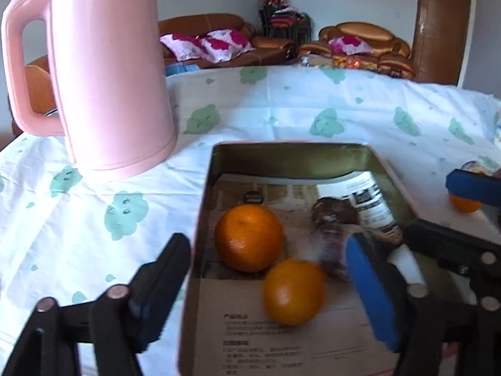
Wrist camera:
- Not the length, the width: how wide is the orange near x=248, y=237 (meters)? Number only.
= 0.045
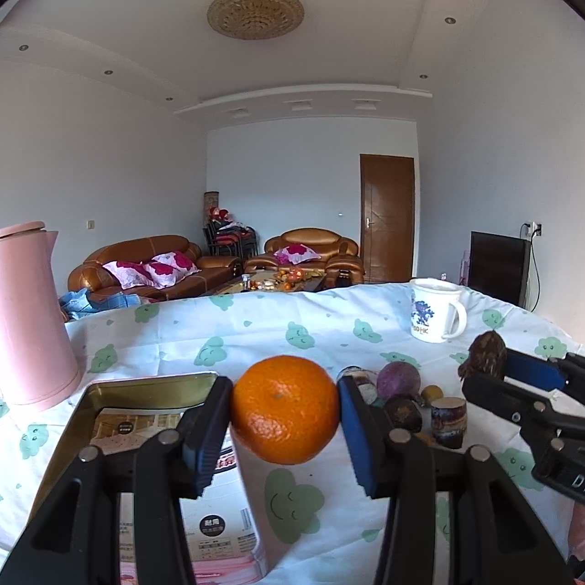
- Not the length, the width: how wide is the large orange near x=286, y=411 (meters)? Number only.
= 0.042
